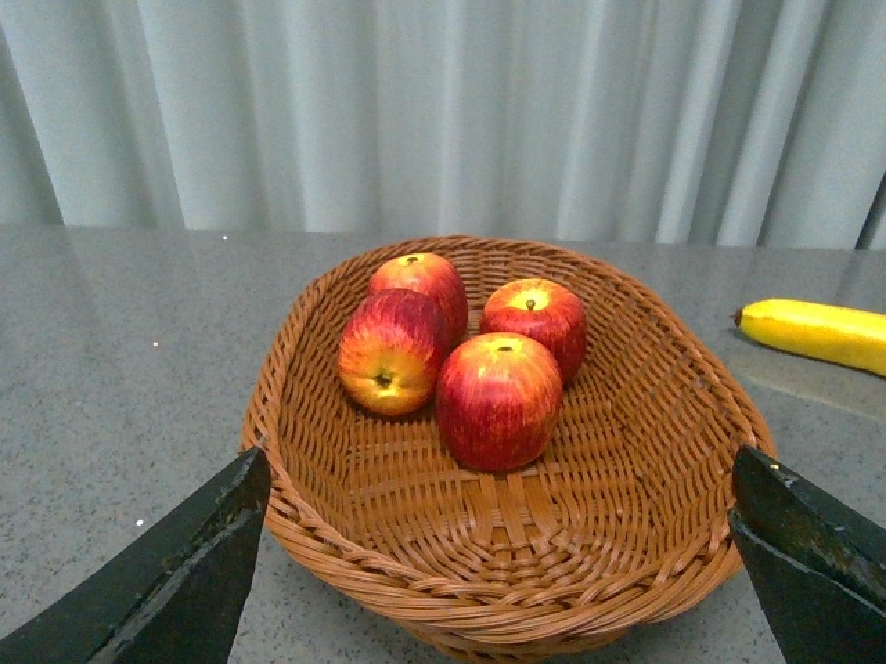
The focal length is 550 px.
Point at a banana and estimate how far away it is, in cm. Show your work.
Location: (828, 332)
Endpoints: (806, 356), (820, 304)
Size in the image = sqrt((820 - 806)**2 + (356 - 304)**2) = 54 px
True size ~ 4.2 cm
Distance from the camera = focal length * true size / size in the image = 550 * 4.2 / 54 = 42.8 cm
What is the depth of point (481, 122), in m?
0.612
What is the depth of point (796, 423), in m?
0.360
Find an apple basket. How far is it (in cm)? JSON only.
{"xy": [533, 563], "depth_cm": 24.6}
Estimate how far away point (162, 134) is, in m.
0.635
